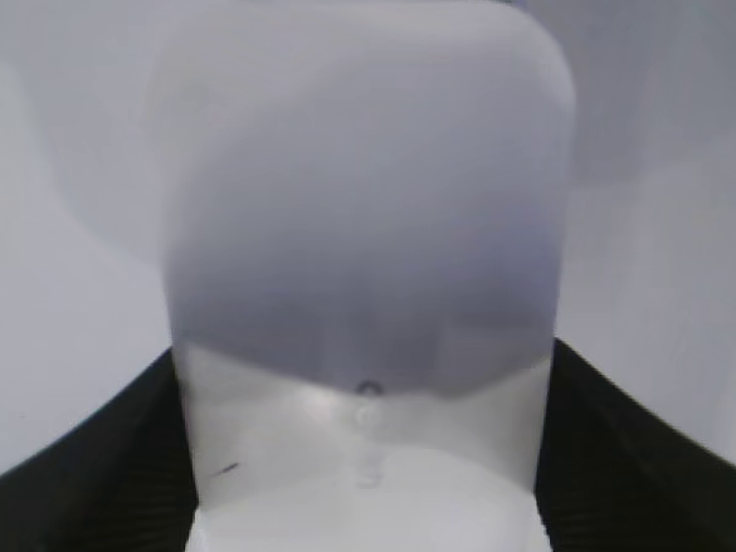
Question: Give me the depth of the spot at pixel (244, 72). Use a full sentence.
Answer: In this image, the depth of the spot at pixel (244, 72) is roughly 8.4 cm.

Question: is the spot at pixel (697, 360) further away than 30 cm from cam
Write 1 for yes and 0 for no.
Answer: 0

Question: Roughly how far is the spot at pixel (668, 244) from the spot at pixel (244, 72) in the actual scene? Use a full sentence.
Answer: Measured point to point, the spot at pixel (668, 244) and the spot at pixel (244, 72) are 19.8 cm apart.

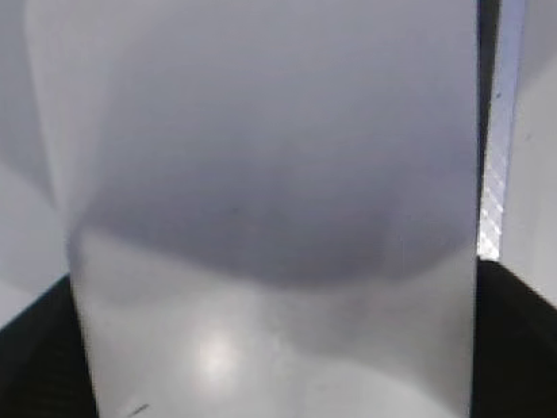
Question: Give me the depth of the white eraser seen at (260, 134). Use a full sentence.
Answer: In this image, the depth of the white eraser seen at (260, 134) is roughly 9.2 cm.

Question: is the spot at pixel (118, 112) further away than 5 cm from cam
Write 1 for yes and 0 for no.
Answer: 1

Question: Roughly how far is the spot at pixel (239, 300) from the white eraser seen at (260, 134) in the actual scene? Use a full sentence.
Answer: Measured point to point, the spot at pixel (239, 300) and the white eraser seen at (260, 134) are 2.6 cm apart.

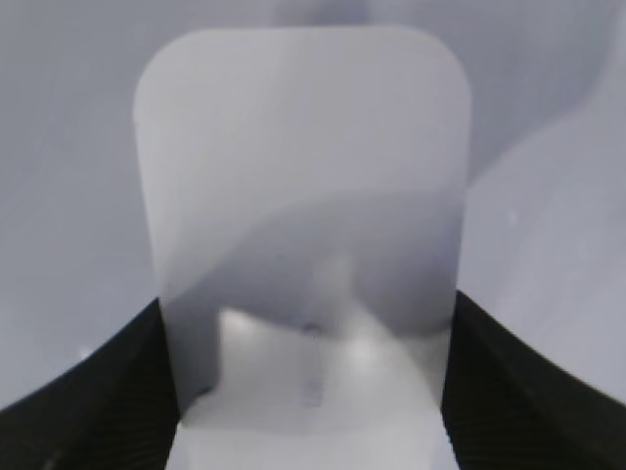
Question: Give me the depth of the eraser seen at (304, 186). Use a full sentence.
Answer: In this image, the depth of the eraser seen at (304, 186) is roughly 8.9 cm.

Question: is the spot at pixel (227, 52) further away than 5 cm from cam
Write 1 for yes and 0 for no.
Answer: 1

Question: Roughly how far is the spot at pixel (97, 92) from the eraser seen at (304, 186) in the actual scene? Use a full sentence.
Answer: Measured point to point, the spot at pixel (97, 92) and the eraser seen at (304, 186) are 7.8 cm apart.

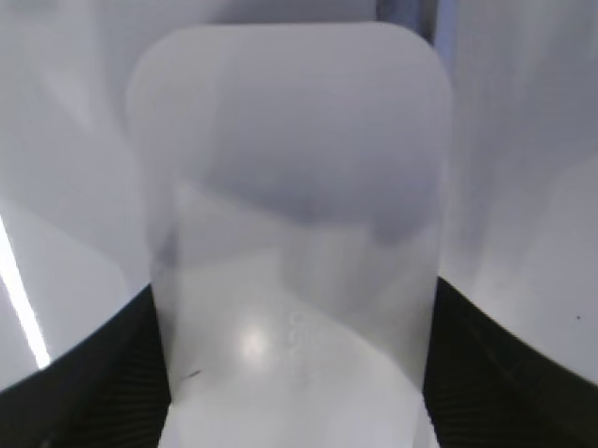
Question: Give me the depth of the eraser seen at (299, 234). Use a full sentence.
Answer: In this image, the depth of the eraser seen at (299, 234) is roughly 9.4 cm.

Question: is the spot at pixel (474, 56) further away than 8.3 cm from cam
Write 1 for yes and 0 for no.
Answer: 1

Question: Roughly how far is the spot at pixel (128, 295) from the eraser seen at (299, 234) in the actual scene? Use a full sentence.
Answer: Measured point to point, the spot at pixel (128, 295) and the eraser seen at (299, 234) are 8.0 cm apart.

